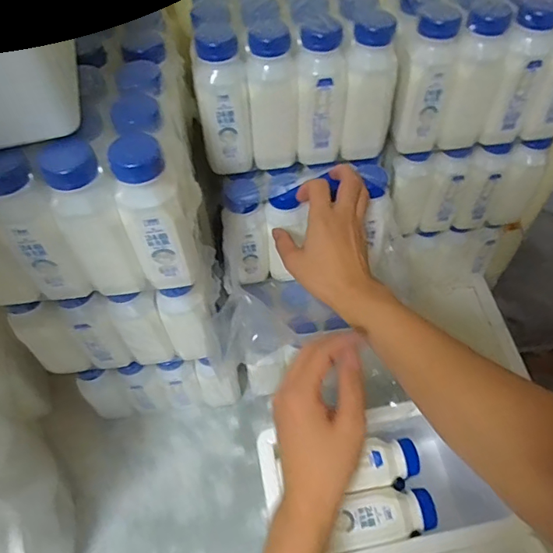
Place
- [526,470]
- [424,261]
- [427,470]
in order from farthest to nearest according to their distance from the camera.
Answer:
[424,261], [427,470], [526,470]

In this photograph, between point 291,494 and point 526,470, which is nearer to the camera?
point 526,470

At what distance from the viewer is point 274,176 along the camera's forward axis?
0.559 m

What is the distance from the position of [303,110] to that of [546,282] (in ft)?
4.214

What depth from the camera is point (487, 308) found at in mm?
772

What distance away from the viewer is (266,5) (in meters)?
0.465

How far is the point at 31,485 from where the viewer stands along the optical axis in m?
0.515

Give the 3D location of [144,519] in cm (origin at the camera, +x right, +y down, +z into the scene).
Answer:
(-17.1, 31.4, 61.6)

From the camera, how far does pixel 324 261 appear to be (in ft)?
1.530

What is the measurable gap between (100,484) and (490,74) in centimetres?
68.4

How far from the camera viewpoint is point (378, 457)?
501 mm

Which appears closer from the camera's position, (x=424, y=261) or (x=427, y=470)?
(x=427, y=470)

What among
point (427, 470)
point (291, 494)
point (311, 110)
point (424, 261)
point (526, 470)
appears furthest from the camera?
point (424, 261)

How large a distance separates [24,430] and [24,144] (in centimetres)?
35.6

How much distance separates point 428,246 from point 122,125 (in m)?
0.501

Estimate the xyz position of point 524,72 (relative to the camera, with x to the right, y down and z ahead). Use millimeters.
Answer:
(255, -209, 488)

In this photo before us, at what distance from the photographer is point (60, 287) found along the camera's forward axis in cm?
42.7

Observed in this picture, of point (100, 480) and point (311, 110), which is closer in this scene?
point (311, 110)

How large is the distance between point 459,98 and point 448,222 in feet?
0.656

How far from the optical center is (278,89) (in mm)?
473

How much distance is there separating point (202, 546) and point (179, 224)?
44.0 centimetres

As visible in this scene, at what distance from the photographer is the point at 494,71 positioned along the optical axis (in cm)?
48.5

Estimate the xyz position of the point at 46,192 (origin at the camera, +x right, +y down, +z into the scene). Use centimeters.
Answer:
(-17.2, -6.2, 35.4)
